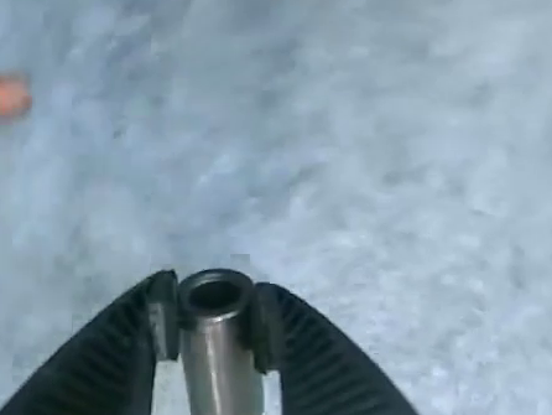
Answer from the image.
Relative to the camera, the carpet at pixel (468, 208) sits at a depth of 5.8 inches.
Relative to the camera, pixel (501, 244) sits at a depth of 5.9 inches.
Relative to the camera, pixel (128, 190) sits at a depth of 5.5 inches.
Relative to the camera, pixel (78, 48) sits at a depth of 5.1 inches.
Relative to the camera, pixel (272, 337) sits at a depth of 4.3 inches.
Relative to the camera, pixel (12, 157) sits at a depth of 5.4 inches.
